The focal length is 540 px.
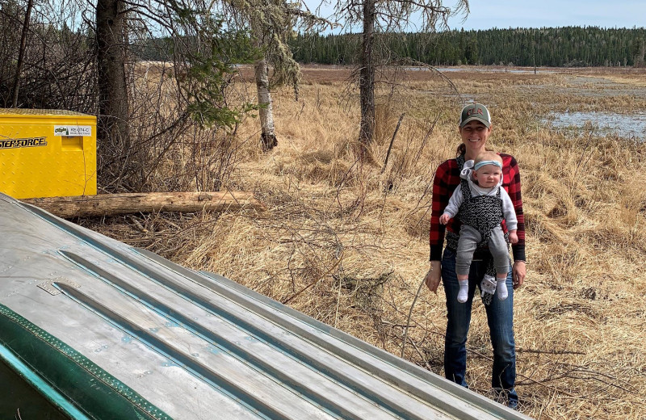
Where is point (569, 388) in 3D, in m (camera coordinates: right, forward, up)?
(1.60, 3.52, -1.15)

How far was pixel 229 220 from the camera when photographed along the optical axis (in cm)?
576

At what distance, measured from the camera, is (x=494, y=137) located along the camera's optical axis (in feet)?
48.1

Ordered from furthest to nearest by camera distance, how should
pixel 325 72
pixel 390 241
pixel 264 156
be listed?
pixel 325 72
pixel 264 156
pixel 390 241

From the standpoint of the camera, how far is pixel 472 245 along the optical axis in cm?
283

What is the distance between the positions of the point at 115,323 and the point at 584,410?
111 inches

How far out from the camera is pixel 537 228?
22.5 feet

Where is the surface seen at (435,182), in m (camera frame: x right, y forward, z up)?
(0.63, 3.03, 0.15)

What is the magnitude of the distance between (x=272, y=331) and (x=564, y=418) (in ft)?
6.74

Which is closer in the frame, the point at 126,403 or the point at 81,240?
the point at 126,403

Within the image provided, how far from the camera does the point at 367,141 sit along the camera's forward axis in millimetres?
10195

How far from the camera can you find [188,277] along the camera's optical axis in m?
2.54

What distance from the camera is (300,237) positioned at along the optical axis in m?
5.74

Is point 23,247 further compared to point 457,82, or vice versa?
point 457,82

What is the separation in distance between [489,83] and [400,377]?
4484 cm

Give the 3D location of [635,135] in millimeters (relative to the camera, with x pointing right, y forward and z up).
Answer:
(8585, 14953, 2055)

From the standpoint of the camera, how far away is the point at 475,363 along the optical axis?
3.82 m

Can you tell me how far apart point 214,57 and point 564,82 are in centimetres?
4730

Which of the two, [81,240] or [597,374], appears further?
[597,374]

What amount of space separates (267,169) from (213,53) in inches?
134

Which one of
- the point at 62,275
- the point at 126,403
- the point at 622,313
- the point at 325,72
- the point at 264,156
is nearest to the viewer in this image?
the point at 126,403

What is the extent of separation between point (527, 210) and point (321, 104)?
43.8 ft

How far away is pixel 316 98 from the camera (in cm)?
2200
